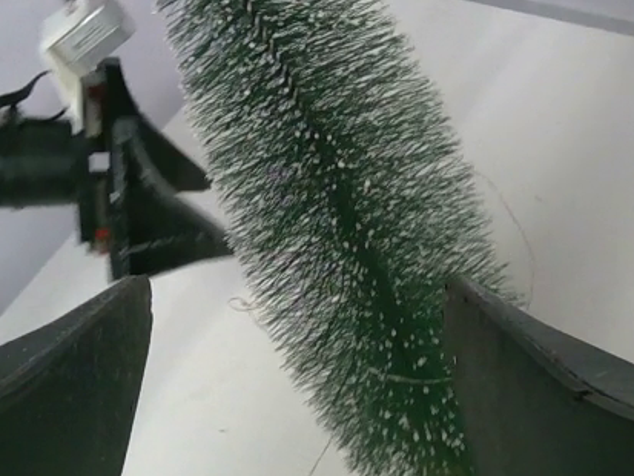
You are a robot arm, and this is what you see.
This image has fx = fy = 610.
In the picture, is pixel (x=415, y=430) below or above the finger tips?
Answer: Pixel (x=415, y=430) appears below the finger tips in the picture.
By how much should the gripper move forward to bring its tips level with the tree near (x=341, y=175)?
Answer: I'd say 2.8 inches.
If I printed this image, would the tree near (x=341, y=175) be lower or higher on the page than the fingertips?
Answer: In the image, the tree near (x=341, y=175) appears higher than the fingertips.
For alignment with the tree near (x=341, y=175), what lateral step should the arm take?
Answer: Roughly 0.8 inches right.
